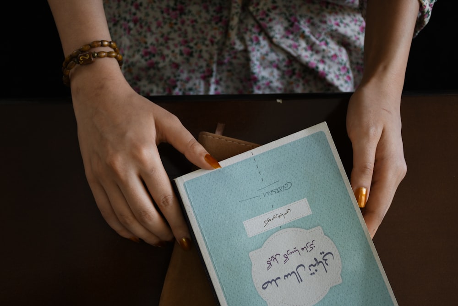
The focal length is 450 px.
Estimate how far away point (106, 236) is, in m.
0.419
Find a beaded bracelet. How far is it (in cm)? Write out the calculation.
Position in the image: (89, 57)
Endpoints: (62, 68), (117, 45)
Span in the image = √((117 - 62)² + (68 - 45)²) = 60 px
Actual span ≈ 5.6 cm
Depth = focal length · actual span / span in the image = 450 · 5.6 / 60 = 42.0 cm
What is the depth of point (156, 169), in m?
0.376
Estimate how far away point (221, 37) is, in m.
0.537
